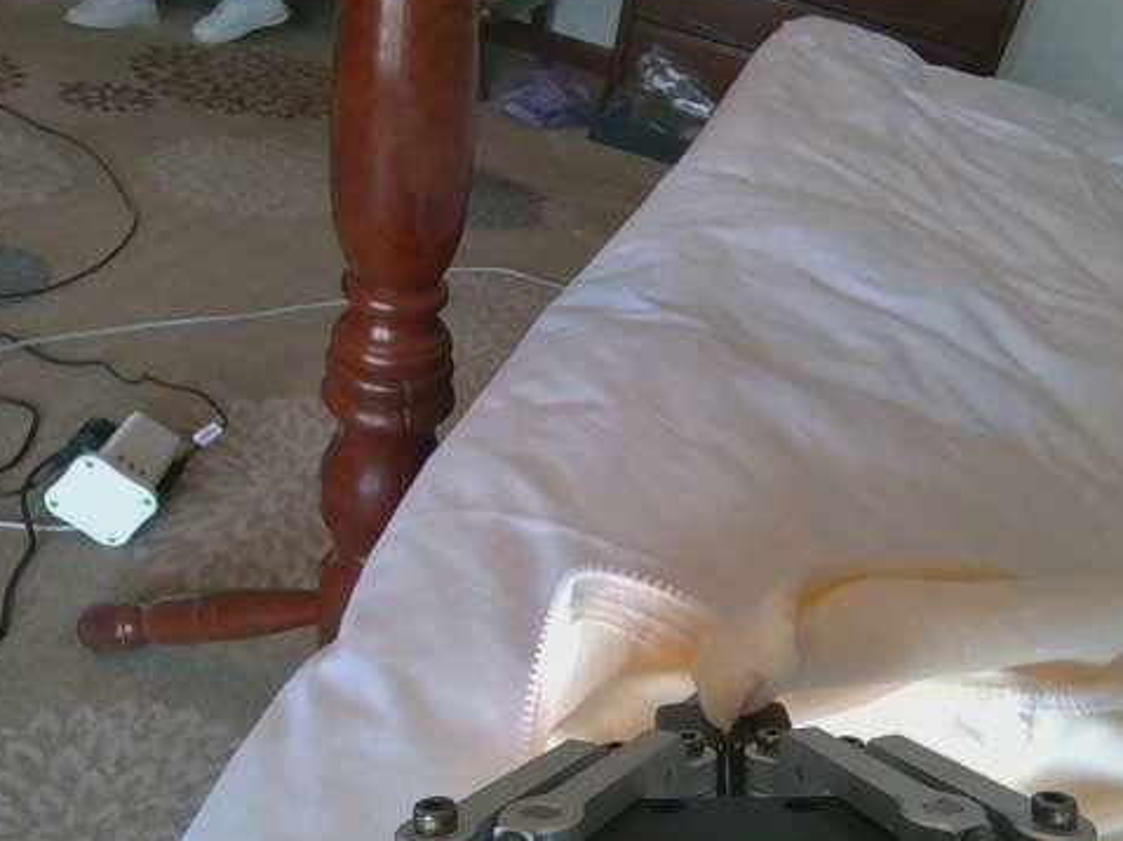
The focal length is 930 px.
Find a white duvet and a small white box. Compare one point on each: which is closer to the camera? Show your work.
White duvet: at (929, 315), depth ≈ 63.5 cm
Small white box: at (104, 494), depth ≈ 107.0 cm
Comparison: 63.5 < 107.0
Closer to the camera: white duvet
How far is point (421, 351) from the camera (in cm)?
70.1
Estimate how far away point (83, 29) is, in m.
2.464
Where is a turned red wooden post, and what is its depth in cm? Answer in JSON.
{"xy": [407, 12], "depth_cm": 55.6}
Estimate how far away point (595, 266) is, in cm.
65.2
